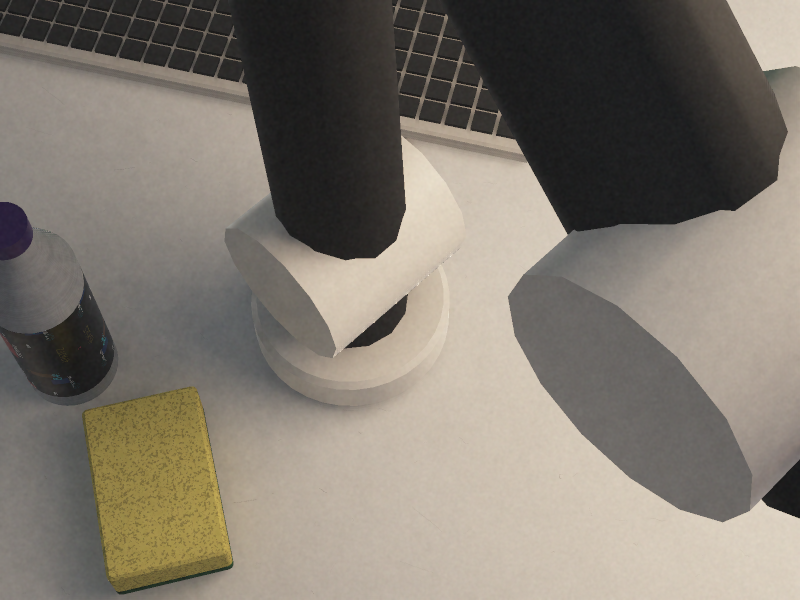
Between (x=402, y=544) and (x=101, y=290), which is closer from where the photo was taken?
(x=402, y=544)

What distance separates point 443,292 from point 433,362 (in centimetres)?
4.8

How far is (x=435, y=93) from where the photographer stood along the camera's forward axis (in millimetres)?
1017

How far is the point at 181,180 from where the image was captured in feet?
3.29

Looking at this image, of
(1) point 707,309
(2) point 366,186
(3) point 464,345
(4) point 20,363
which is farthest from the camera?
(3) point 464,345

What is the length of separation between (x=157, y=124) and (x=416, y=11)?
0.692 ft

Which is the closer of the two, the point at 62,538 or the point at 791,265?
the point at 791,265

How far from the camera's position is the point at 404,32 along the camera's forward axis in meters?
1.04

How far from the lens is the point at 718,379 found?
39.0 centimetres

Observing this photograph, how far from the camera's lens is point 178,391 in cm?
89.3

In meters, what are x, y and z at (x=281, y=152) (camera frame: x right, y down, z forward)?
(-0.061, -0.076, 0.720)

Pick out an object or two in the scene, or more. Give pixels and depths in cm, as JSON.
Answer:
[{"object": "sponge", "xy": [156, 491], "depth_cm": 86.3}]

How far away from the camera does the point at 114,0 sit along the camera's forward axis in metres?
1.06

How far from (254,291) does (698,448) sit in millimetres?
499

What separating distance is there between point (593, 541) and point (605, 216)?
0.50 m

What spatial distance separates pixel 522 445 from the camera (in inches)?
35.93

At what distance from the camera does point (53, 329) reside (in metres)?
0.83

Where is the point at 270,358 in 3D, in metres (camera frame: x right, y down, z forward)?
(-0.085, 0.038, 0.916)
